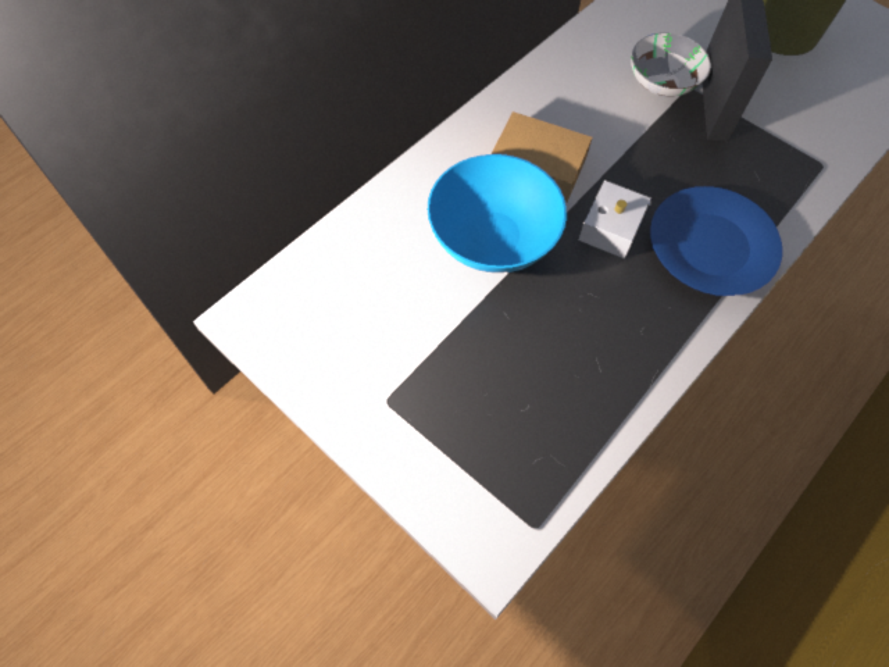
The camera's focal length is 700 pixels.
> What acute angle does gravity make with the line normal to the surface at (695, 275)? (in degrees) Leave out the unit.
19
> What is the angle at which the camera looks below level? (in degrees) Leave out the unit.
63
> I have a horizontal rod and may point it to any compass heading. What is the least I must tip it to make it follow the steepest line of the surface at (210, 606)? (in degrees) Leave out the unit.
0
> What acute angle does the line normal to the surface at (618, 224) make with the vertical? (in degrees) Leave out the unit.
0
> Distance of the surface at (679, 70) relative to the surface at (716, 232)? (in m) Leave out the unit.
0.29
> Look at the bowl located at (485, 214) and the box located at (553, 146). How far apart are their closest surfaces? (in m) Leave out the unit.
0.01
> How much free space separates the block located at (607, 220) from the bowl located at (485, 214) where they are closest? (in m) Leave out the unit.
0.03
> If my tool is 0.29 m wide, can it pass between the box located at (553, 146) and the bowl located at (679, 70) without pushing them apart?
No
